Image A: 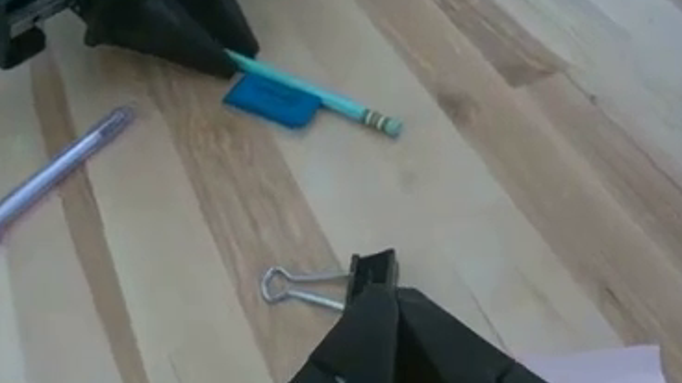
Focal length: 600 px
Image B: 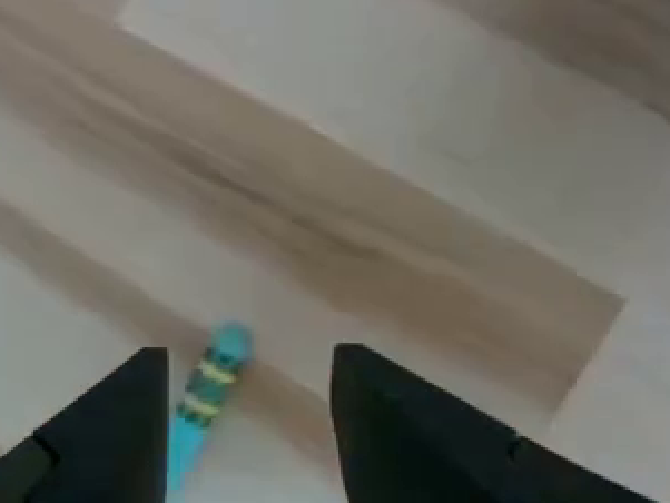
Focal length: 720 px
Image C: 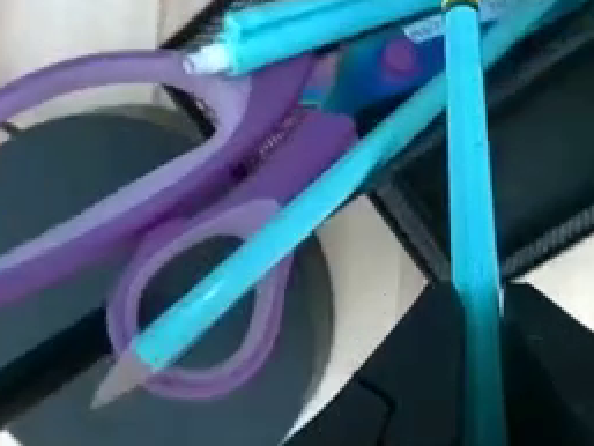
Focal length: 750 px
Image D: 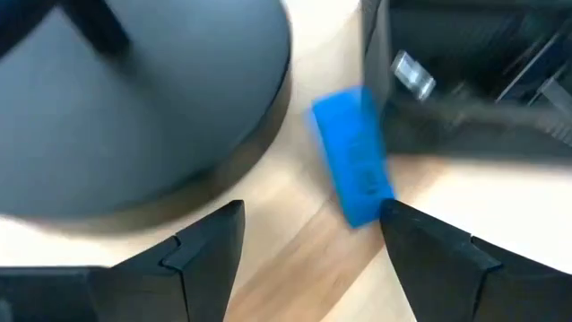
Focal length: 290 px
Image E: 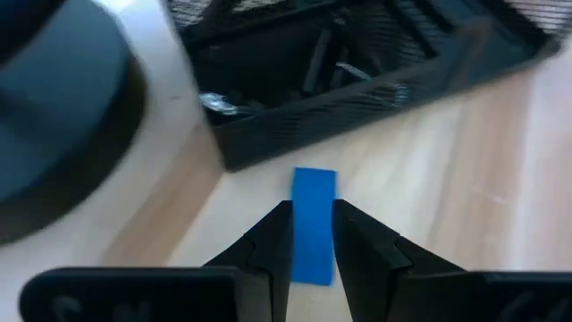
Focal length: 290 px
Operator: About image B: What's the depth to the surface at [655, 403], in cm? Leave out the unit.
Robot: 13.6
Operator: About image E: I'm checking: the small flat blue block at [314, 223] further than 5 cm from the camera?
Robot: yes
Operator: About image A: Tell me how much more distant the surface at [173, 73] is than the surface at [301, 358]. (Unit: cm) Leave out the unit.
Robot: 9.8
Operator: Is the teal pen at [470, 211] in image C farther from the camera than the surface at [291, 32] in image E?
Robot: no
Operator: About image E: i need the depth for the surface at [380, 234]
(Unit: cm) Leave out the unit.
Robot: 7.5
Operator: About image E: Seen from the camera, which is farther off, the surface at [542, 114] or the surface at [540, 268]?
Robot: surface at [542, 114]
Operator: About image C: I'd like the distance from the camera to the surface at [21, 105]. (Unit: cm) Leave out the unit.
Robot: 16.1
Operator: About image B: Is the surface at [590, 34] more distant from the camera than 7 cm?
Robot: yes
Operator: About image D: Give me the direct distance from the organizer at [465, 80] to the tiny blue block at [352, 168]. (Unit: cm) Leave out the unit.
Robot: 6.2
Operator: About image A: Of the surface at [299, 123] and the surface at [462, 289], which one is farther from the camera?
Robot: surface at [299, 123]
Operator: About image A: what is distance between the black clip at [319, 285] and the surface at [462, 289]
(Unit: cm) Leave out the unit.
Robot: 6.1
